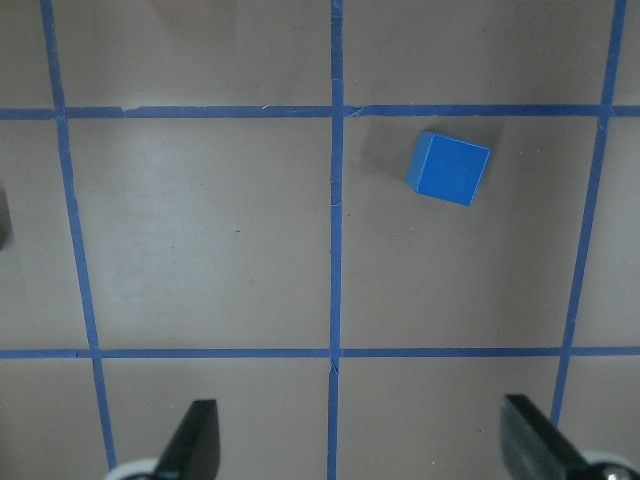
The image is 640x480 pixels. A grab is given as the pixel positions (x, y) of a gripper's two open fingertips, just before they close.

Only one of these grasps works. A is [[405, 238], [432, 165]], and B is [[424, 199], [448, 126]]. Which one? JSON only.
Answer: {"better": "B", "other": "finger_hits_object"}

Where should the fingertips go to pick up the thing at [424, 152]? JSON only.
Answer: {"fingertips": [[429, 203], [457, 126]]}

